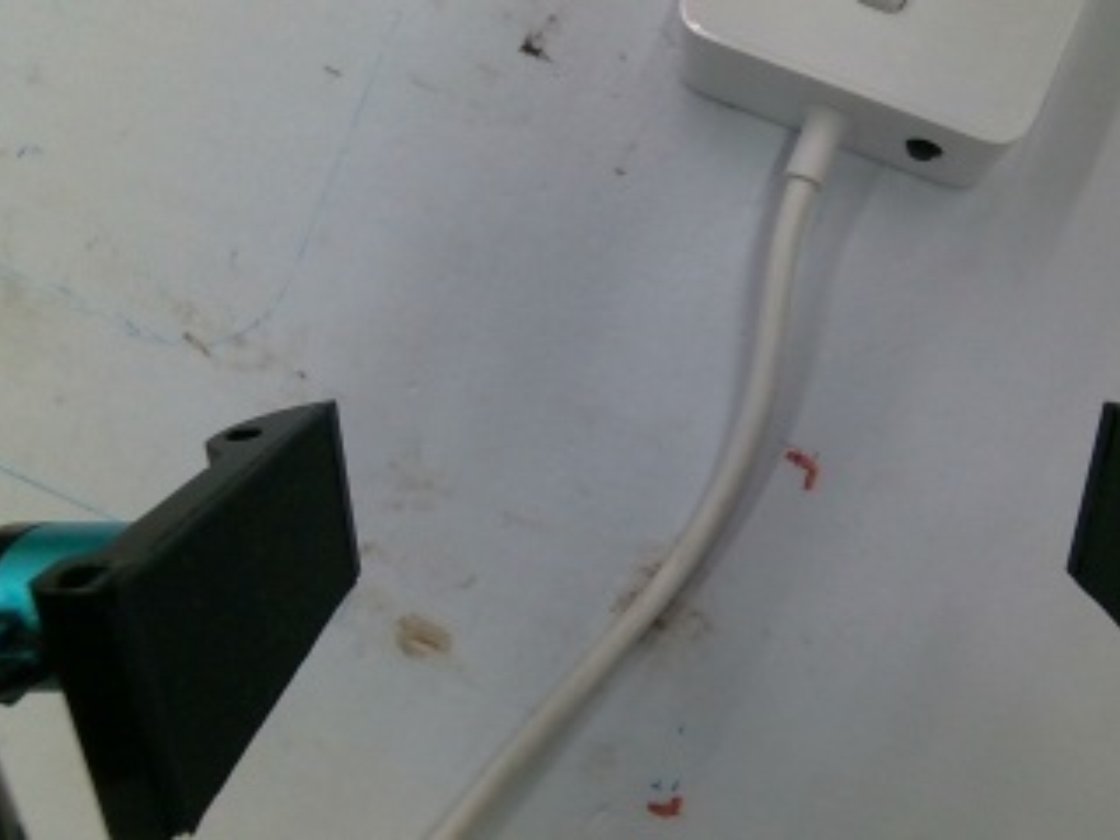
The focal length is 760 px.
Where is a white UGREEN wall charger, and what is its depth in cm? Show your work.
Location: (936, 68)
Edge pixels: (701, 92), (1044, 92)
Apparent size = 1044 - 701 = 343 px
True size ≈ 8.2 cm
Depth = focal length × true size / apparent size = 760 × 8.2 / 343 = 18.2 cm
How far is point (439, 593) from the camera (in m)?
0.208
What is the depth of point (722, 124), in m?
0.205
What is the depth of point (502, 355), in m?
0.208
